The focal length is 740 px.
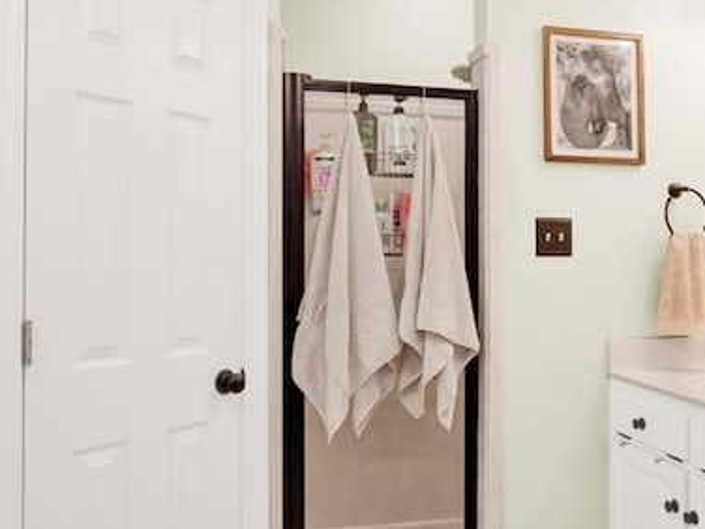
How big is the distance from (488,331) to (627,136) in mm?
801

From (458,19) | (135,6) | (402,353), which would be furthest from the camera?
(458,19)

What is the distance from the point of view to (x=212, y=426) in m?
2.02

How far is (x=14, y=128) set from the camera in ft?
5.17

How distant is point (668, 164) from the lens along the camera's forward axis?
2.38 meters

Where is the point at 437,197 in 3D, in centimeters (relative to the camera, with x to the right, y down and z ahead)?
(26, -20, 217)

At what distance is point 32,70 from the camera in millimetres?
1613

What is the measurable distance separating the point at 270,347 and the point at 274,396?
140mm

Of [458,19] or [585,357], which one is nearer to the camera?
[585,357]

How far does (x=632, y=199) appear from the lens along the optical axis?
237 centimetres

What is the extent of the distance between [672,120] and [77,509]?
2081 millimetres

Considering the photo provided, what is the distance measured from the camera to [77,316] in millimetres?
1713

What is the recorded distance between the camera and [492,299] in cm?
224

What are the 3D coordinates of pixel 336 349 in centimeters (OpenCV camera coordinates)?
(-4, 24, 210)

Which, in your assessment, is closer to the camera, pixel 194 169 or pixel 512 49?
pixel 194 169

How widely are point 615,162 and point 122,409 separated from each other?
64.8 inches

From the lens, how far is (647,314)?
94.1 inches

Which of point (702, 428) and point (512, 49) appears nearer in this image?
point (702, 428)

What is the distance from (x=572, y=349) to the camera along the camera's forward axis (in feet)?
7.65

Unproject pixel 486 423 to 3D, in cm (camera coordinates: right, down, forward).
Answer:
(42, 49, 227)

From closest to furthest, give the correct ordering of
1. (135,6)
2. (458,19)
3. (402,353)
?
1. (135,6)
2. (402,353)
3. (458,19)

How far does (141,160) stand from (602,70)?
146 centimetres

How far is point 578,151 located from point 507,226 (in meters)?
0.35
